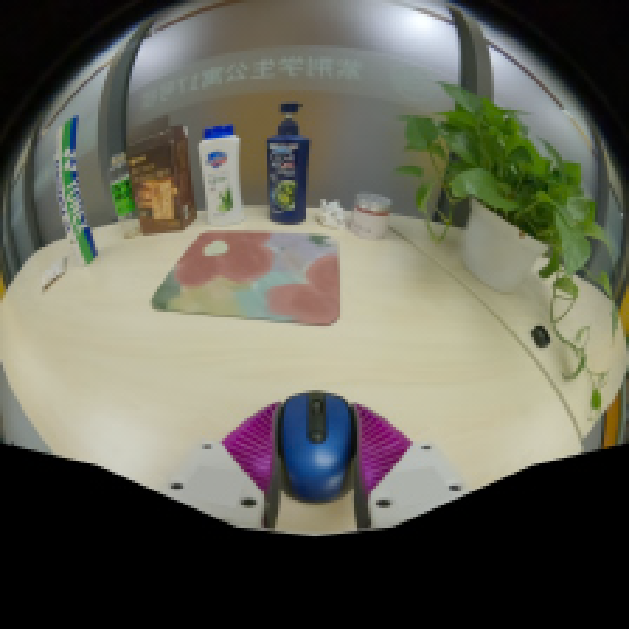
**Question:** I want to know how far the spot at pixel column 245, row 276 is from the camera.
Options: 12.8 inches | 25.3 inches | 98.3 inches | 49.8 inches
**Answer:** 12.8 inches

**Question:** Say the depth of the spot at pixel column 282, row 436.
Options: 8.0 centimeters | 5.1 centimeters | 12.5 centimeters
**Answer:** 12.5 centimeters

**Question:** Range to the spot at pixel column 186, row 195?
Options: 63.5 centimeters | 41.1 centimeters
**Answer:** 41.1 centimeters

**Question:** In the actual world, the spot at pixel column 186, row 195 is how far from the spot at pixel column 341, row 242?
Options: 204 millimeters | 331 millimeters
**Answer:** 331 millimeters

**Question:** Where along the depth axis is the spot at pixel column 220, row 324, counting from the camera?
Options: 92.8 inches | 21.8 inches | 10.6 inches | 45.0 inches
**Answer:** 10.6 inches

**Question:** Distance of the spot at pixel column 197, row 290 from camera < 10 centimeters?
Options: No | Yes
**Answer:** No

